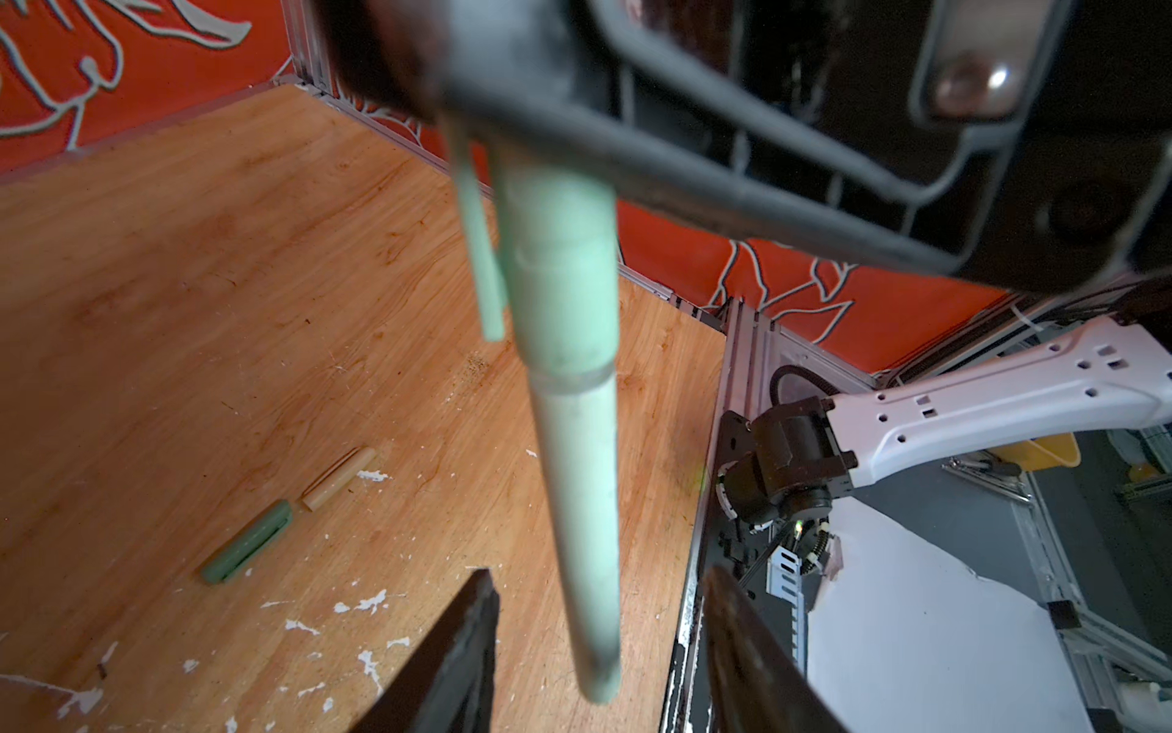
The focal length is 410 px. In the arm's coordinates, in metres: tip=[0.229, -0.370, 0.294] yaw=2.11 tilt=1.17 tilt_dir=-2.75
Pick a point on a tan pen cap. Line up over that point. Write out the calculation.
Tan pen cap: at (339, 477)
Going straight down, the gripper lands at: (468, 669)
Gap right in the image ≈ -0.124 m
Gap up in the image ≈ 0.113 m
Image right, in the arm's axes = (cos(yaw), sin(yaw)) = (cos(2.11), sin(2.11)) = (-0.513, 0.858)
Image up, in the arm's axes = (-sin(yaw), cos(yaw)) = (-0.858, -0.513)
Move = gap right × image right + gap up × image up = -0.124 × (-0.513, 0.858) + 0.113 × (-0.858, -0.513) = (-0.033, -0.164) m
Goal = tip + move = (0.229, -0.370) + (-0.033, -0.164) = (0.196, -0.534) m
Distance to move = √((-0.033)² + (-0.164)²) = 0.167 m
Lined up before moving (within 0.02 m)? 0.167 ≥ 0.02, so no
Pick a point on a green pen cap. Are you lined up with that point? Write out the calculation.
Green pen cap: at (248, 550)
Going straight down, the gripper lands at: (468, 669)
Gap right in the image ≈ -0.163 m
Gap up in the image ≈ 0.059 m
Image right, in the arm's axes = (cos(yaw), sin(yaw)) = (cos(2.11), sin(2.11)) = (-0.513, 0.858)
Image up, in the arm's axes = (-sin(yaw), cos(yaw)) = (-0.858, -0.513)
Move = gap right × image right + gap up × image up = -0.163 × (-0.513, 0.858) + 0.059 × (-0.858, -0.513) = (0.033, -0.170) m
Goal = tip + move = (0.229, -0.370) + (0.033, -0.170) = (0.262, -0.540) m
Distance to move = √(0.033² + (-0.170)²) = 0.173 m
Lined up (within 0.02 m)? 0.173 ≥ 0.02, so no
